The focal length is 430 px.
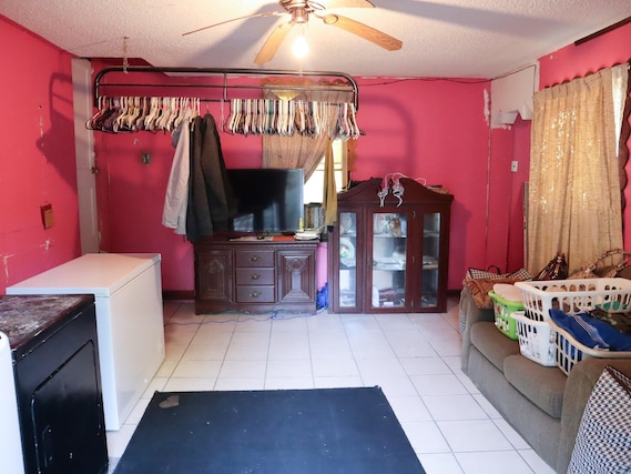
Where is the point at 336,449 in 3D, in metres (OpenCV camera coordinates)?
(0.10, 1.04, 2.10)

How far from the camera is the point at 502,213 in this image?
445cm

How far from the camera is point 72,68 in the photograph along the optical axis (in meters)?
3.31

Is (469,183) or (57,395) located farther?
(469,183)

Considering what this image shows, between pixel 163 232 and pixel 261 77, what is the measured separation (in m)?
1.79

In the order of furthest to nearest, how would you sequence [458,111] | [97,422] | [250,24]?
1. [458,111]
2. [250,24]
3. [97,422]

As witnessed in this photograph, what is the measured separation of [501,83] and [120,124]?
3412 mm

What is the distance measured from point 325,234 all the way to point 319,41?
175 cm

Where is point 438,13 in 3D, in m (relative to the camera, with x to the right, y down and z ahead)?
(0.71, -1.29, 2.51)

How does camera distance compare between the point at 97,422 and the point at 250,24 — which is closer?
the point at 97,422

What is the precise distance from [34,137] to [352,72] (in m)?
2.66

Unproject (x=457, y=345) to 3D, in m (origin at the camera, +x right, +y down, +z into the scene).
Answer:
(1.08, 0.83, 3.32)

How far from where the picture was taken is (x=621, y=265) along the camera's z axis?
2.52 meters

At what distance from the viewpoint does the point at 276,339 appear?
3.43 m

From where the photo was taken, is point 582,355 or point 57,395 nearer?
point 57,395

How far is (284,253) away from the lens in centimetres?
389

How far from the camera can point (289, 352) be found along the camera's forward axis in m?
3.18

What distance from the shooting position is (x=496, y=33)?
2.90m

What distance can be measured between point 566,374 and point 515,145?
291 centimetres

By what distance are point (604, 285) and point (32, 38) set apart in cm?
374

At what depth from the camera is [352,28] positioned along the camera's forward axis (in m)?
2.05

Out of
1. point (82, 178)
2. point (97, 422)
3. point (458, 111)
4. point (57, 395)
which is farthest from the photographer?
point (458, 111)

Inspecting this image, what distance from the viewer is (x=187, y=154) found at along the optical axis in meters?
2.80
